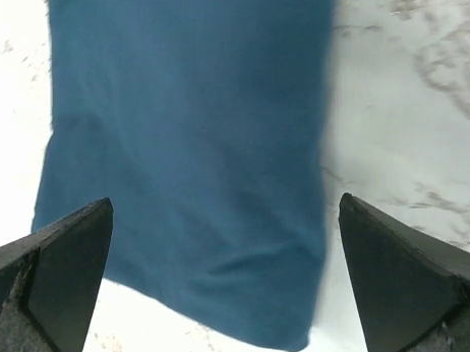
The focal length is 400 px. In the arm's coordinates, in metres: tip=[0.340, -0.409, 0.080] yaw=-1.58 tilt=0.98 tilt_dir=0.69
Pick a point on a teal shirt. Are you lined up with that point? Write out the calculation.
Teal shirt: pixel (192, 115)
Spot straight below the gripper: (296, 184)
Gap right in the image ~ -0.053 m
Gap up in the image ~ 0.029 m
Image right, in the arm's axes = (cos(yaw), sin(yaw)) = (cos(-1.58), sin(-1.58)) = (-0.009, -1.000)
Image up, in the arm's axes = (-sin(yaw), cos(yaw)) = (1.000, -0.009)
Move = gap right * image right + gap up * image up = -0.053 * (-0.009, -1.000) + 0.029 * (1.000, -0.009) = (0.029, 0.053) m
Goal = tip + move = (0.340, -0.409) + (0.029, 0.053) = (0.369, -0.356) m
Distance to move = sqrt(0.029**2 + 0.053**2) = 0.060 m
Lined up (within 0.02 m)? 0.060 >= 0.02, so no
